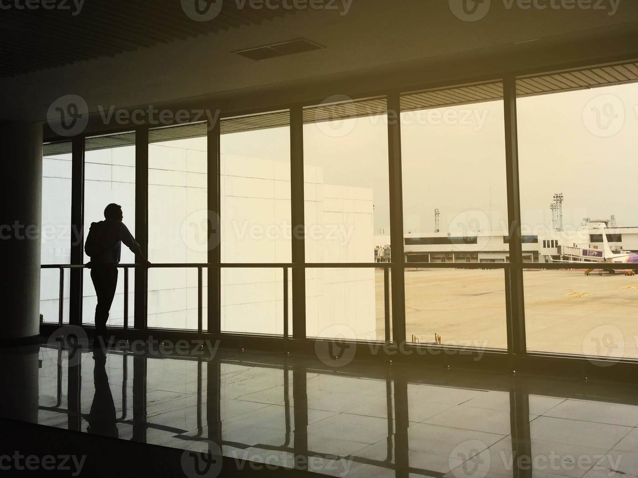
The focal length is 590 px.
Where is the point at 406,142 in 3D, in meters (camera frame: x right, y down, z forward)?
(0.79, -0.88, 5.34)

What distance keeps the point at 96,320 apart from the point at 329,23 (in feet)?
12.7

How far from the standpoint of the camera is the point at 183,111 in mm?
6406

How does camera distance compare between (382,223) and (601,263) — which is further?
(382,223)

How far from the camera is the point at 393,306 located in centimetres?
527

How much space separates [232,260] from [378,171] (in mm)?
1863

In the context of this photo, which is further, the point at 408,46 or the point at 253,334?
the point at 253,334

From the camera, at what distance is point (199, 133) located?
651 centimetres

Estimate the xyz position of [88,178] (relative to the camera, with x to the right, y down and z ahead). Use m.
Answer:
(-2.82, -0.74, 7.21)

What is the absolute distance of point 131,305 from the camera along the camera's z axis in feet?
22.3

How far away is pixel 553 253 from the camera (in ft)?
15.1

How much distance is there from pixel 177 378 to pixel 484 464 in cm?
273

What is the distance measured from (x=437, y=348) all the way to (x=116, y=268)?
3264 mm

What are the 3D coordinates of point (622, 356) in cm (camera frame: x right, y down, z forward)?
(223, 86, 434)

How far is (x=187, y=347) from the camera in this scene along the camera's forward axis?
6.21 metres

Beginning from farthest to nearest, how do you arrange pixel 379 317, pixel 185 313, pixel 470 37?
pixel 185 313 → pixel 379 317 → pixel 470 37

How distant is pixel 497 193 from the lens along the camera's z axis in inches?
194

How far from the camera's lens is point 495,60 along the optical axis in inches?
189

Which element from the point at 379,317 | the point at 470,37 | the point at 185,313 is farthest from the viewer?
the point at 185,313

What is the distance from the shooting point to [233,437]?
3.07 metres

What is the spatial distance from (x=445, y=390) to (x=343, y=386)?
0.73 metres

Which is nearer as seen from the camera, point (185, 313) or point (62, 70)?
point (62, 70)

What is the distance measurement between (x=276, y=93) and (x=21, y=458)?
3.93m
